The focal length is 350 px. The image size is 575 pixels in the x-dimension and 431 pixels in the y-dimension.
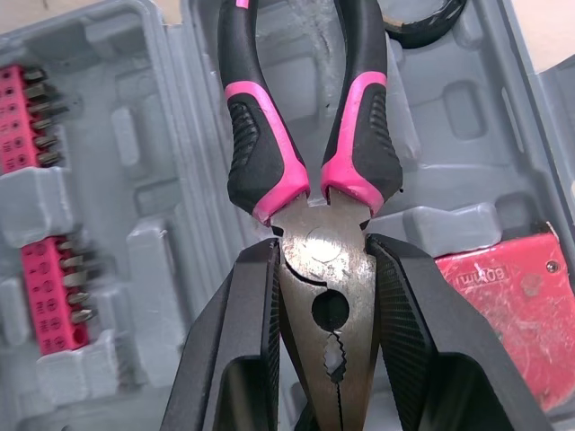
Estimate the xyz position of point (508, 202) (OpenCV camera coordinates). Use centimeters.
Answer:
(8.4, -0.5, 13.7)

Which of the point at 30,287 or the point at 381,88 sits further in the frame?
the point at 30,287

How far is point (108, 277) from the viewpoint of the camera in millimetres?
154

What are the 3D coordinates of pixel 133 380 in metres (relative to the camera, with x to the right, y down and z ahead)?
(-0.064, 0.068, 0.146)

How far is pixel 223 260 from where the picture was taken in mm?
134

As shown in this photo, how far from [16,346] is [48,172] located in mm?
72

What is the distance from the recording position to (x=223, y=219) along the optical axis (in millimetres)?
136

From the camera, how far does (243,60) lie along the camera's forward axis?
0.10m

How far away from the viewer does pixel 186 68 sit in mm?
142

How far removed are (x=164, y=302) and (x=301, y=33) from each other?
0.409 ft

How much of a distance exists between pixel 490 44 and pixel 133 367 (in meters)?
0.19

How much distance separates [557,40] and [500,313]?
0.383ft

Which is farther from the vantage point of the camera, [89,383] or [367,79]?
[89,383]

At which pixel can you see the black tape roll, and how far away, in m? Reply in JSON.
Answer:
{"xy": [423, 28], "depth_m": 0.136}

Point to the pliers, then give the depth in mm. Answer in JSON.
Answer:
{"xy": [310, 247], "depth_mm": 88}

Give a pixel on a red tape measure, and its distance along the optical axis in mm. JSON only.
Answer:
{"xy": [502, 304], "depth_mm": 123}

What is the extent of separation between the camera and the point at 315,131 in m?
0.15

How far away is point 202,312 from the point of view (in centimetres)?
6.8

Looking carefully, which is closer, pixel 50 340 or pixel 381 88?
pixel 381 88

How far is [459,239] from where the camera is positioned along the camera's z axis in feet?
0.42
